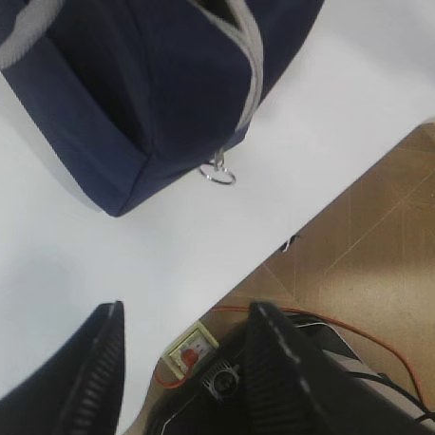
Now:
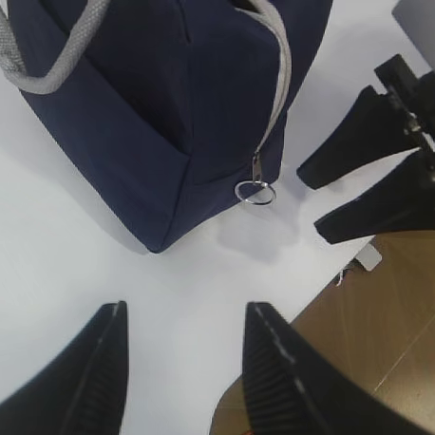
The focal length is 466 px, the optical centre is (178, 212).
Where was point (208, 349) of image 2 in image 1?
[156, 311]
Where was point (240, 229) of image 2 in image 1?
[199, 192]
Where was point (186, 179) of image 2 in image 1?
[144, 174]
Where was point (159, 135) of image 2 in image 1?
[117, 132]
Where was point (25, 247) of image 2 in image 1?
out of view
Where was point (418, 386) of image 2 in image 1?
[351, 281]
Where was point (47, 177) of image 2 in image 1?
[0, 117]
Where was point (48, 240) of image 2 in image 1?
[2, 191]
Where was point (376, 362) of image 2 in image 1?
[318, 259]
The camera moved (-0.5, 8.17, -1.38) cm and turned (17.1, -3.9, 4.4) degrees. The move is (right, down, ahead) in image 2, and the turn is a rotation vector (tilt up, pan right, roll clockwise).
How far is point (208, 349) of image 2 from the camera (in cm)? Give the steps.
In image 1: (156, 311)
Lens distortion: small
With the camera's turn undone = (156, 311) rotated by (-17.1, 3.9, -4.4) degrees = (202, 471)
Disparity in y = 471 − 349 = 122 px
Pixels from centre = 471 − 212 = 259 px
Depth = (focal length × move down − pixels from centre × move ahead) / disparity = (466 × 8.17 − 259 × (-1.38)) / 122 = (3807.22 − (-357.42)) / 122 = 4164.64 / 122 = 34.1 cm
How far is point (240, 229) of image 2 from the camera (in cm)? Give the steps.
In image 1: (199, 192)
Lens distortion: small
With the camera's turn undone = (199, 192) rotated by (-17.1, 3.9, -4.4) degrees = (236, 331)
Disparity in y = 331 − 229 = 102 px
Pixels from centre = 331 − 212 = 119 px
Depth = (focal length × move down − pixels from centre × move ahead) / disparity = (466 × 8.17 − 119 × (-1.38)) / 102 = (3807.22 − (-164.22)) / 102 = 3971.44 / 102 = 38.9 cm
